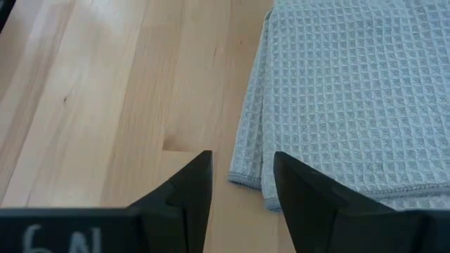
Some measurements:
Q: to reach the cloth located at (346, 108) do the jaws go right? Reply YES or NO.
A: YES
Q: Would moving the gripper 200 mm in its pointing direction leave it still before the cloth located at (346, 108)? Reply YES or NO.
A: NO
